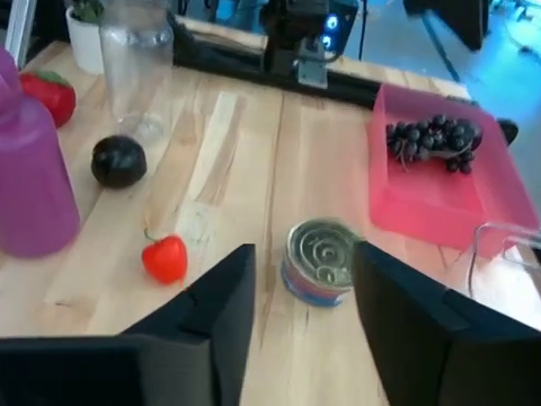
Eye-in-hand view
Q: Would the small red tomato at (167, 258) survive a crop that discards everything to the left of the gripper?
A: no
Q: If the wrist turned the camera away from the small red tomato at (167, 258), would it be turning right or left?
A: right
